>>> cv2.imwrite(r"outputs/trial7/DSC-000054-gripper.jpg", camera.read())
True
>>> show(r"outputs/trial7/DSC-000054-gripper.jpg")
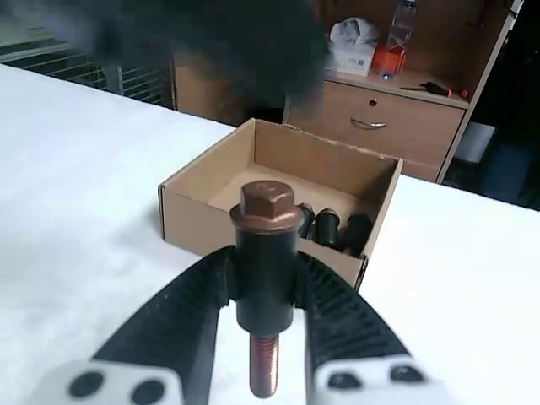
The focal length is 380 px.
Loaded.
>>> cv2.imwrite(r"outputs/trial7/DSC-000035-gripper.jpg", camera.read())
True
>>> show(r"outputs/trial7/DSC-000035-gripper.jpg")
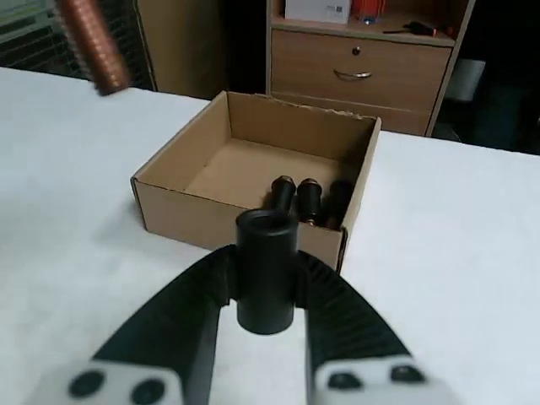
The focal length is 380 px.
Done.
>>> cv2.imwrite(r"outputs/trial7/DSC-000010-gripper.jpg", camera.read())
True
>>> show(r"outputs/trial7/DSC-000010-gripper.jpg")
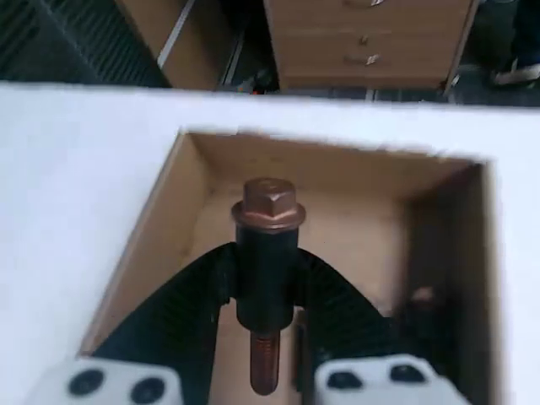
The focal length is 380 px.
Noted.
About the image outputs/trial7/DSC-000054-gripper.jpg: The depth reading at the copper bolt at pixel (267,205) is 11.2 centimetres.
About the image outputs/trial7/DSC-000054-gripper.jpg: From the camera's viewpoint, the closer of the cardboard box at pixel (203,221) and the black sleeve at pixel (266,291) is the black sleeve.
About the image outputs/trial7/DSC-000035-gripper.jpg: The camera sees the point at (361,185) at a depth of 25.9 centimetres.
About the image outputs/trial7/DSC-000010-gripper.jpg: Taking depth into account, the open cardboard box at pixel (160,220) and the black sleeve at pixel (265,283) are 8.9 centimetres apart.
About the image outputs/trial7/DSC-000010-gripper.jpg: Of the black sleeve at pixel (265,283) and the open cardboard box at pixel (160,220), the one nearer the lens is the black sleeve.
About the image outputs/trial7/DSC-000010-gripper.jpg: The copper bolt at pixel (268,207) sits 11.4 centimetres from the camera.
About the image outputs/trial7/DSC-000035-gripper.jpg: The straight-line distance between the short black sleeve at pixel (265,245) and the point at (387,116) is 113.0 centimetres.
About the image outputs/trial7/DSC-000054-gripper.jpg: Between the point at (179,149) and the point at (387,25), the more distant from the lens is the point at (387,25).
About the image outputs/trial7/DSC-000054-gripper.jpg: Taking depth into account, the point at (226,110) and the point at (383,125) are 61.3 centimetres apart.
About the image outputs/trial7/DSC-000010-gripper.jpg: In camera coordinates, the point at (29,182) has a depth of 28.2 centimetres.
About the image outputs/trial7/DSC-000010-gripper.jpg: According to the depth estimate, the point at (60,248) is 24.8 centimetres from the camera.
